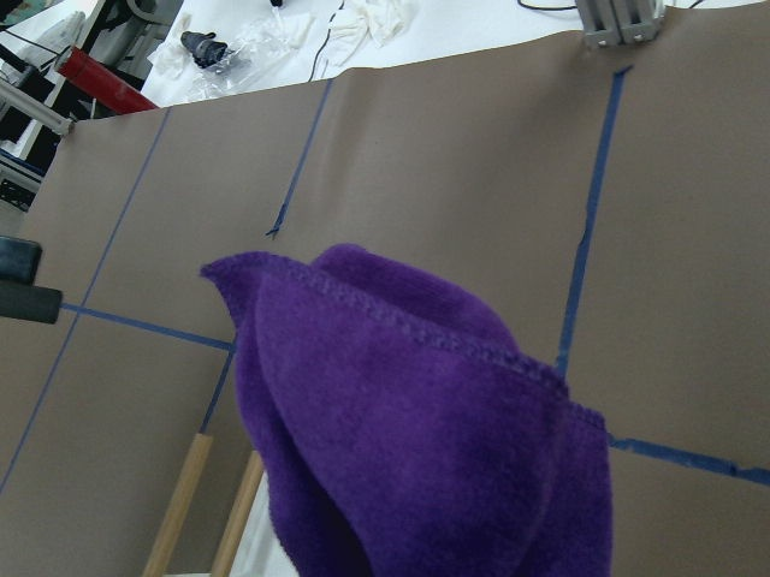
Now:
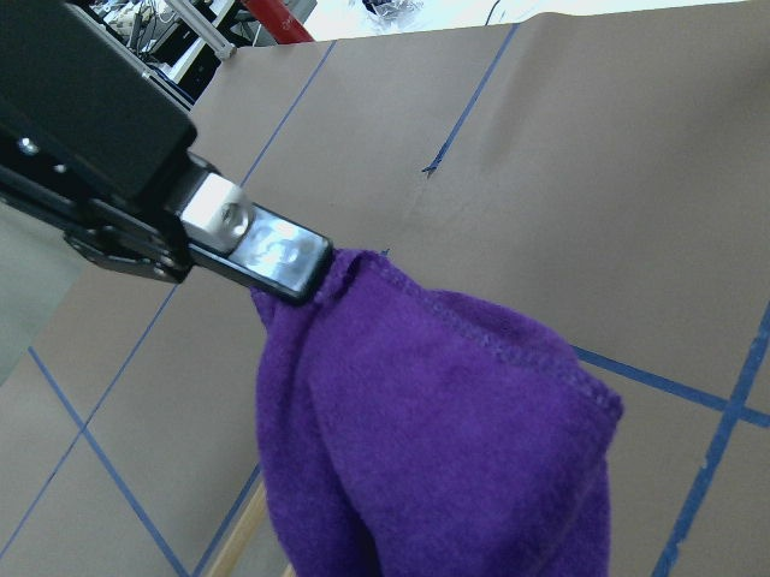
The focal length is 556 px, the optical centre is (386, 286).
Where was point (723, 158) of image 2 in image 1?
[511, 193]
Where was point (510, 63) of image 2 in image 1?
[330, 118]
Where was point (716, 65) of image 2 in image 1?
[496, 108]
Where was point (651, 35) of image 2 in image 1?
[443, 83]
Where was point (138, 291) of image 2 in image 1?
[8, 396]
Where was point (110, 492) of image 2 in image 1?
out of view
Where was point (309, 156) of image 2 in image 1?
[160, 230]
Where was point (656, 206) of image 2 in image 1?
[465, 244]
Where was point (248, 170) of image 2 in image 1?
[105, 247]
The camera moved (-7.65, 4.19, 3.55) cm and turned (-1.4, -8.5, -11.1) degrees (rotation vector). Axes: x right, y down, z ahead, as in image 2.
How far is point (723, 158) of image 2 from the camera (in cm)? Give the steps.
In image 1: (511, 193)
Lens distortion: small
Without the rotation = (511, 193) rotated by (1.4, 8.5, 11.1) degrees = (620, 210)
Shift in x = 620 - 723 = -103 px
Pixels from centre = 620 - 386 = 234 px
Depth = (focal length × move right - pixels from centre × move ahead) / shift = (556 × (-7.65) - 234 × 3.55) / (-103) = (-4253.4 - 830.7) / (-103) = -5084.1 / (-103) = 49.4 cm
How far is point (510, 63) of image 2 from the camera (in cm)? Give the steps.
In image 1: (330, 118)
Lens distortion: small
Without the rotation = (330, 118) rotated by (1.4, 8.5, 11.1) degrees = (447, 103)
Shift in x = 447 - 510 = -63 px
Pixels from centre = 447 - 386 = 61 px
Depth = (focal length × move right - pixels from centre × move ahead) / shift = (556 × (-7.65) - 61 × 3.55) / (-63) = (-4253.4 - 216.55) / (-63) = -4469.95 / (-63) = 71.0 cm
